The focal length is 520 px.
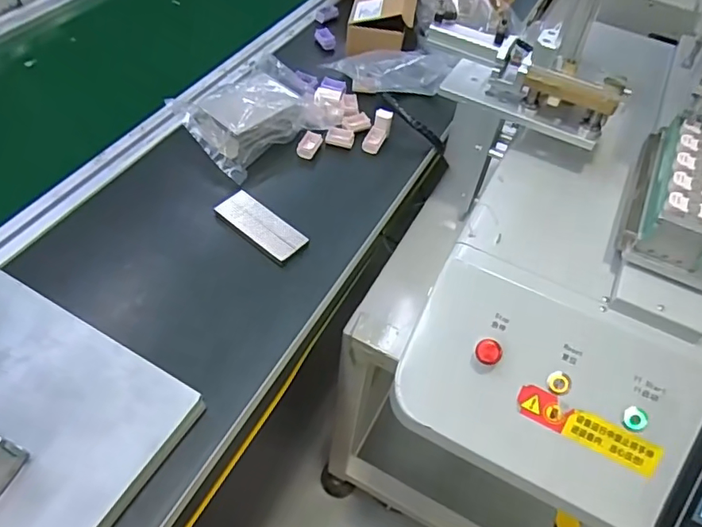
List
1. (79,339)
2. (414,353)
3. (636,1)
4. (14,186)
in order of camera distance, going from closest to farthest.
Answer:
(79,339) < (414,353) < (636,1) < (14,186)

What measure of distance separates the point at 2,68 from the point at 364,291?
758 mm

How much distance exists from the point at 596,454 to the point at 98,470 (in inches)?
16.74

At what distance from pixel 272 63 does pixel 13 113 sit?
577mm

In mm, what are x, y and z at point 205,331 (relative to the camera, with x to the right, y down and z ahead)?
(-144, 67, 514)

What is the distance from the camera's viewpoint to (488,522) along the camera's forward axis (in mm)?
1162

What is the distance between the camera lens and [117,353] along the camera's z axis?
1.506 feet

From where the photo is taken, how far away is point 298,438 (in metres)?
1.138

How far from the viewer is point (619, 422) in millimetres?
475

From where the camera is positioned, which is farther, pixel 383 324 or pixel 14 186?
pixel 14 186

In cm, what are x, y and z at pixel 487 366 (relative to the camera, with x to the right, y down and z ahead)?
(13.1, 9.9, 49.9)

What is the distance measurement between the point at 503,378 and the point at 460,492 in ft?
2.672

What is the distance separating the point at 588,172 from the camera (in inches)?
24.64

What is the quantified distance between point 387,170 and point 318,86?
0.578 ft

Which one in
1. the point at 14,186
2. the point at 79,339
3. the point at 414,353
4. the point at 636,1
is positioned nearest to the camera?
the point at 79,339

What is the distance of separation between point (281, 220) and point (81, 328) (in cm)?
23.1

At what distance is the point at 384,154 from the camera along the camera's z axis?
0.690 metres

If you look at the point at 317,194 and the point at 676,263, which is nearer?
the point at 676,263

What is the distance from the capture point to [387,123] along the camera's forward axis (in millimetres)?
692

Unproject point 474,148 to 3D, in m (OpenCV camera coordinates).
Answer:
(0.161, -0.149, 0.678)

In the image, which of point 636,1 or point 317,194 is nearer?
point 317,194

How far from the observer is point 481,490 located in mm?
1186

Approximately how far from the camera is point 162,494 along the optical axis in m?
0.414
